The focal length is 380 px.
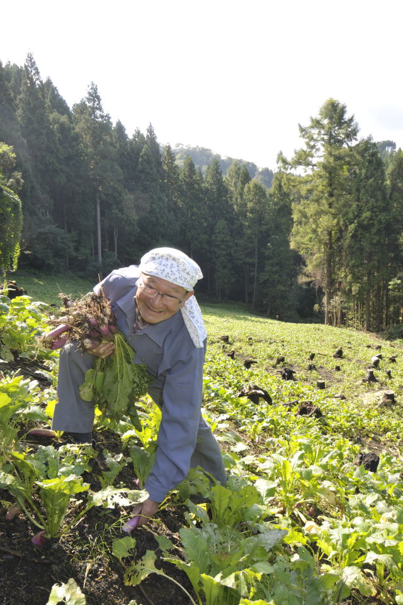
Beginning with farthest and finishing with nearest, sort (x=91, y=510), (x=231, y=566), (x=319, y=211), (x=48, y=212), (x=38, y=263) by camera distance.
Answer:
(x=48, y=212), (x=38, y=263), (x=319, y=211), (x=91, y=510), (x=231, y=566)

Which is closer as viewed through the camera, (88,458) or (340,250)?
(88,458)

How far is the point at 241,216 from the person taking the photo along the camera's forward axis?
126 feet

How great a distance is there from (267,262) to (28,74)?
25345 mm

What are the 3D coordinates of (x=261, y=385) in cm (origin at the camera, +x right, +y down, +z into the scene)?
(98, 137, 625)

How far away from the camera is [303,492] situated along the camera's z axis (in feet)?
8.66

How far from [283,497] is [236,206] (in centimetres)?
3838

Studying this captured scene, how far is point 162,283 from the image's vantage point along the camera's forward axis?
2141mm

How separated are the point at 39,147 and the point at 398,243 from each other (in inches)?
1056

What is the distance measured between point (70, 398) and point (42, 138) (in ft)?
107

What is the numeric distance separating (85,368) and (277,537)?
1387 millimetres

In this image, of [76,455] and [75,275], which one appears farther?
[75,275]

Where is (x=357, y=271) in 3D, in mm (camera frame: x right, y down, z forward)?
(9498, -1892, 23156)

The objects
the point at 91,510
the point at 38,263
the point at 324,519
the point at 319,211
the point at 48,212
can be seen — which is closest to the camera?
the point at 91,510

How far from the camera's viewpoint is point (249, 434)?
388cm

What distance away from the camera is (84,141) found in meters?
31.8

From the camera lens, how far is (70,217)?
3434 centimetres

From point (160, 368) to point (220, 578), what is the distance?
3.63 feet

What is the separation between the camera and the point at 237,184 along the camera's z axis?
149 feet

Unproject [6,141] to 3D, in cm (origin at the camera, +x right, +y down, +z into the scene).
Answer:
(-1305, -1077, 2555)

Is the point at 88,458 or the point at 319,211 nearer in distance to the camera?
the point at 88,458

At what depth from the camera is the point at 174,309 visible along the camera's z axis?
222cm

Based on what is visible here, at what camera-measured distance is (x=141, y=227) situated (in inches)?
1409
